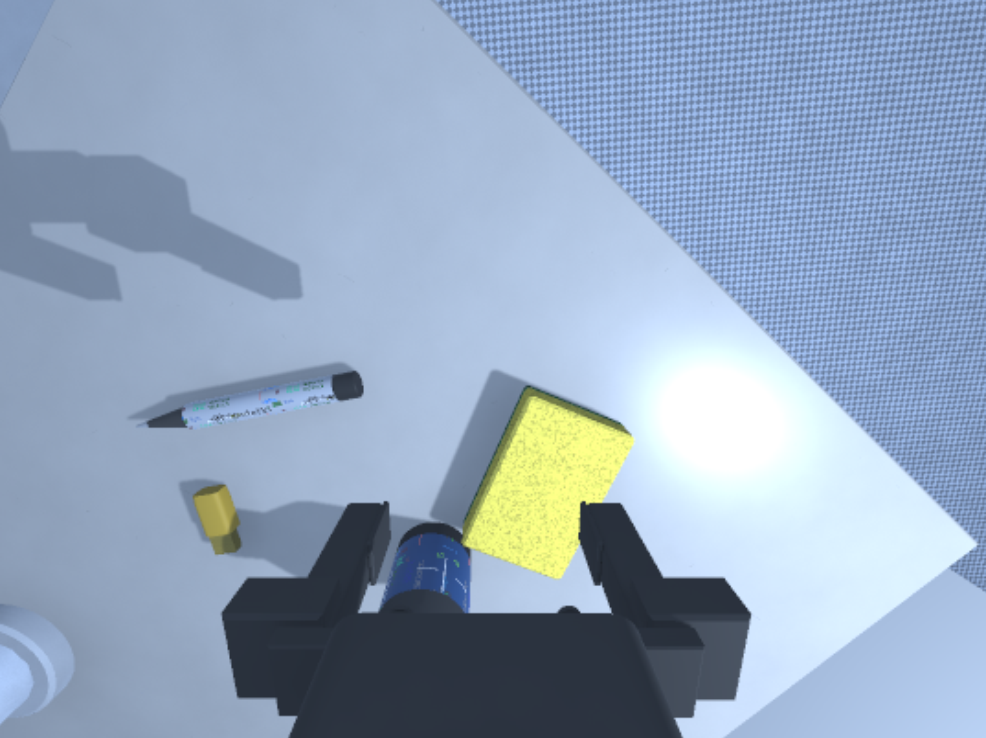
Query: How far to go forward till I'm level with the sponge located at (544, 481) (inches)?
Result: Approx. 4.8 in.
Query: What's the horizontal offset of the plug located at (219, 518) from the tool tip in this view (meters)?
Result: 0.176 m to the left, roughly.
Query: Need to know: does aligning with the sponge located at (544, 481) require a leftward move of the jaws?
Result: no
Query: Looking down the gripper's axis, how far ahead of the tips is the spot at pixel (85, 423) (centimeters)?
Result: The spot at pixel (85, 423): 15.1 cm.
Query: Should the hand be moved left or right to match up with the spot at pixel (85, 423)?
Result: For the spot at pixel (85, 423), it's left.
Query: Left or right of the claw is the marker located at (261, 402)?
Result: Left, as far as I can tell.
